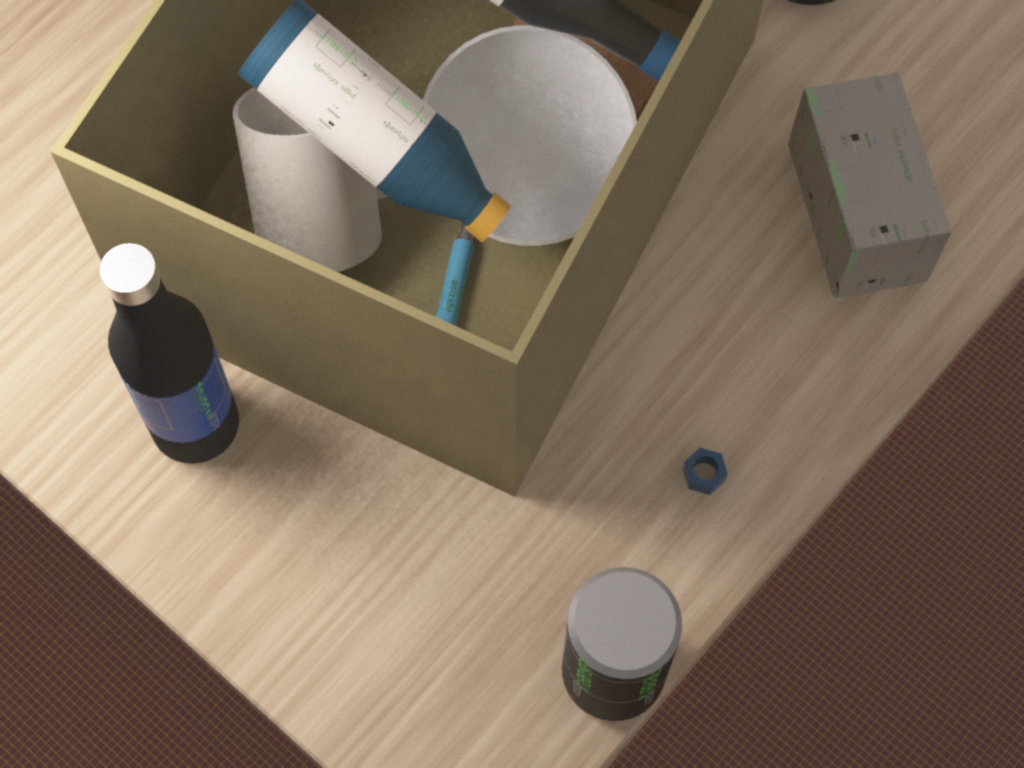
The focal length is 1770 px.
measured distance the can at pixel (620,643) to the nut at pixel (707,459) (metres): 0.2
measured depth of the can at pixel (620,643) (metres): 1.0
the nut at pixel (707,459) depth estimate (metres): 1.2
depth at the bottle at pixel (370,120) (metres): 1.1
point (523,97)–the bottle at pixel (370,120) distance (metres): 0.2
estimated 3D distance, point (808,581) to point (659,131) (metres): 1.1
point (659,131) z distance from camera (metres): 1.1
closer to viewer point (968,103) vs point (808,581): point (968,103)
